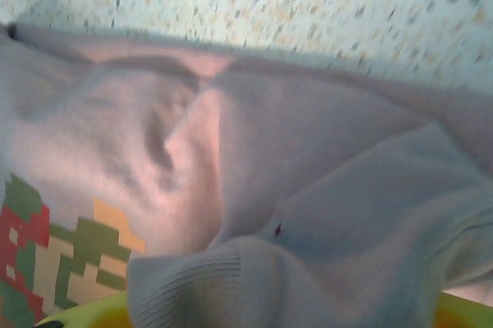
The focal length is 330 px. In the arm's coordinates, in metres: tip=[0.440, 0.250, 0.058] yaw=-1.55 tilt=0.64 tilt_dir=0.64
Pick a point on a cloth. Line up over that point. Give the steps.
Cloth: pixel (306, 205)
Going straight down, the gripper lands at: (276, 287)
Offset right in the image: about 0.006 m
Offset up in the image: about 0.022 m
Image right, in the arm's axes = (cos(yaw), sin(yaw)) = (cos(-1.55), sin(-1.55)) = (0.021, -1.000)
Image up, in the arm's axes = (-sin(yaw), cos(yaw)) = (1.000, 0.021)
Move = offset right * image right + offset up * image up = 0.006 * (0.021, -1.000) + 0.022 * (1.000, 0.021) = (0.022, -0.006) m
Goal = tip + move = (0.440, 0.250) + (0.022, -0.006) = (0.462, 0.244) m
Distance to move = sqrt(0.022^2 + (-0.006)^2) = 0.023 m
Lined up before the move (within 0.02 m)? 0.023 >= 0.02, so no
